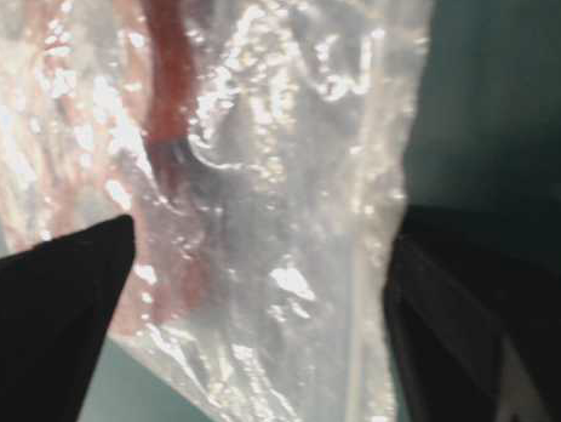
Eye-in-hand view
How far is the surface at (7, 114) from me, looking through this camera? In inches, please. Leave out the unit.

10.8

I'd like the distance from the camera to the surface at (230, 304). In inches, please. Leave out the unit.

8.2

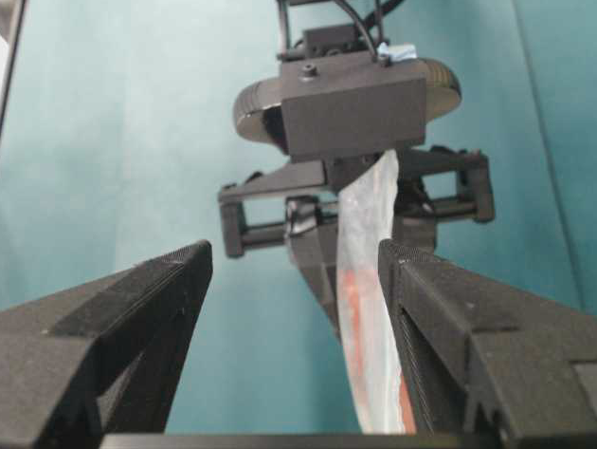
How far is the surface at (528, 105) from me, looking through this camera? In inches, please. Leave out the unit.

19.0

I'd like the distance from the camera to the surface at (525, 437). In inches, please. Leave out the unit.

2.8

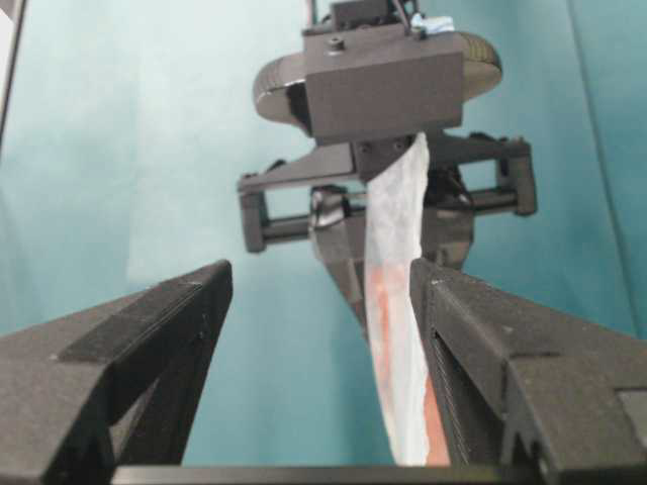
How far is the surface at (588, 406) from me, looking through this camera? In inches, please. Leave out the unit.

3.0

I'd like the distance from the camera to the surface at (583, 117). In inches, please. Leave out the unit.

18.3

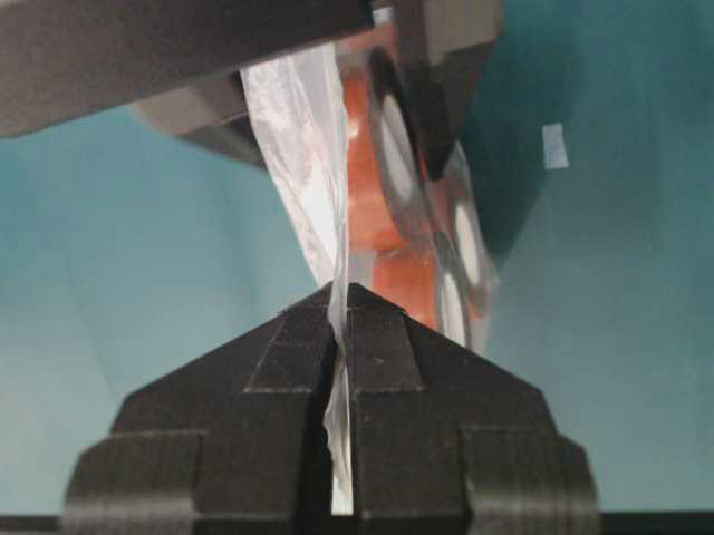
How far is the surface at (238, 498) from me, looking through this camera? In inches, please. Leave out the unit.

3.1

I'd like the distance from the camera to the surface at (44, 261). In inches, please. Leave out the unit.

14.8

